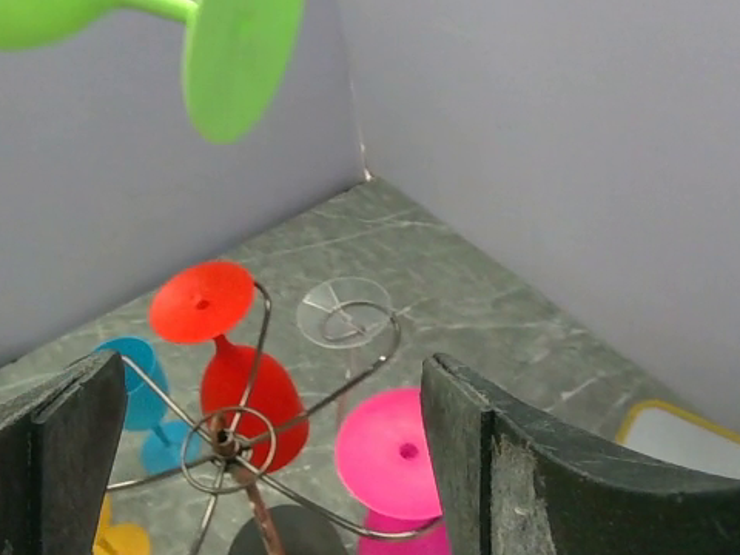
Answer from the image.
| L/R offset from the jaws to the rack seen at (x=227, y=440) (metres) | 0.037 left |
| TCP approach distance the rack seen at (x=227, y=440) (metres) | 0.071 |
